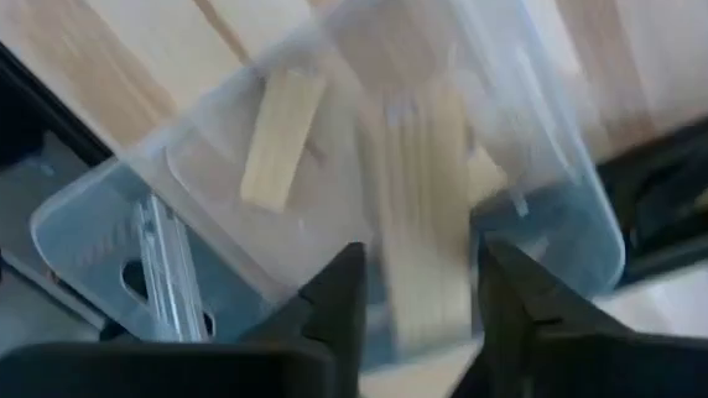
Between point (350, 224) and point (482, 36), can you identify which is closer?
point (482, 36)

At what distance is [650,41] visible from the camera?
0.169 metres

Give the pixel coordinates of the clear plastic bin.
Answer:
(556, 179)

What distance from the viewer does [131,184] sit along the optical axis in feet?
0.792

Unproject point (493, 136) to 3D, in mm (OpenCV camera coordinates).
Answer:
(71, -32, 201)

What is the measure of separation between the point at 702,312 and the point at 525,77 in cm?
19.7

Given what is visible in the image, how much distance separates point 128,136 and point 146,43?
2.25 inches

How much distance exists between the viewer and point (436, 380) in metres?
0.321

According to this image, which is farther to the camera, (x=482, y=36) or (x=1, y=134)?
(x=1, y=134)

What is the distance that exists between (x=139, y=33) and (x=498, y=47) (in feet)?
0.557

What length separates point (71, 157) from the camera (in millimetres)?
235

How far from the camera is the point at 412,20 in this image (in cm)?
17.5

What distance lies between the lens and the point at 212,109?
211 mm

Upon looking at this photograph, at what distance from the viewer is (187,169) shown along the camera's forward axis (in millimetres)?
234

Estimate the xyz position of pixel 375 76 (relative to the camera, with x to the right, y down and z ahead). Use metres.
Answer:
(0.011, -0.059, 0.191)

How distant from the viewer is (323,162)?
221 millimetres

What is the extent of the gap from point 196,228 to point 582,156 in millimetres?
223

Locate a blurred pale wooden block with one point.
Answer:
(422, 215)
